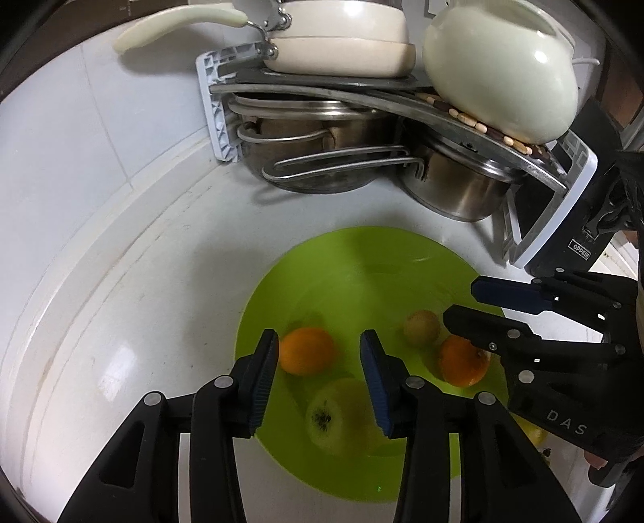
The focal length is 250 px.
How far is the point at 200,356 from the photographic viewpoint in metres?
0.174

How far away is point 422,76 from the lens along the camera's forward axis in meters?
0.192

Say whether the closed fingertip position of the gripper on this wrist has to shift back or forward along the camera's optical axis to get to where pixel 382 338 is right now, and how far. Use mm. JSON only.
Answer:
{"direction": "forward", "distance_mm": 52}

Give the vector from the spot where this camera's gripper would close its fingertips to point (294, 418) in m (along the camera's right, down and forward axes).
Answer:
(-0.016, 0.060, 0.010)

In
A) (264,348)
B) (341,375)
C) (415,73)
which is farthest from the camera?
(415,73)

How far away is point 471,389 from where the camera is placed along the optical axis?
0.151 metres

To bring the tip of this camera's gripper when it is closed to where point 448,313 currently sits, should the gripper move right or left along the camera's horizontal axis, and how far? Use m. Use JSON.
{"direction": "right", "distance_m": 0.076}

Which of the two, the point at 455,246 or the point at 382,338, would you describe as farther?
the point at 455,246

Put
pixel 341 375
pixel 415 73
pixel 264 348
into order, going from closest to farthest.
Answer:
pixel 264 348
pixel 341 375
pixel 415 73

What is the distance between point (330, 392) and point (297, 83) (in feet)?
0.793

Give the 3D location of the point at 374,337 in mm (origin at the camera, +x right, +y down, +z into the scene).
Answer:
(25, 30, 110)

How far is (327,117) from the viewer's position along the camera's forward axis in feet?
0.600

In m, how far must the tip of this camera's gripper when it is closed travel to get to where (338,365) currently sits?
0.054

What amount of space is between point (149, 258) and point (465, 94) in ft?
1.110

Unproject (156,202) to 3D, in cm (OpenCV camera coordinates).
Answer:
(-20.1, -8.7, 24.8)

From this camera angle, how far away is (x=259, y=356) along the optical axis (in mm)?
89

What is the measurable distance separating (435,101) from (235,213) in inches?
9.34

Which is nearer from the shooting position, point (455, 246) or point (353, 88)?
point (353, 88)

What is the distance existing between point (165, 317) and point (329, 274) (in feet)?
0.502

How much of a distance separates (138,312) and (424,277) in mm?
271

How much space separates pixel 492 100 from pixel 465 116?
3.2cm

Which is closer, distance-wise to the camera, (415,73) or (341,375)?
(341,375)

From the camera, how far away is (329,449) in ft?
0.354

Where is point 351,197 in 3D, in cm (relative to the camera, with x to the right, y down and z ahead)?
(3.7, -8.9, 28.0)

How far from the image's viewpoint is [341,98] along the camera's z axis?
0.170 metres

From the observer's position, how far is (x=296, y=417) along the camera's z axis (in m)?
0.141

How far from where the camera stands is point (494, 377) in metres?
0.149
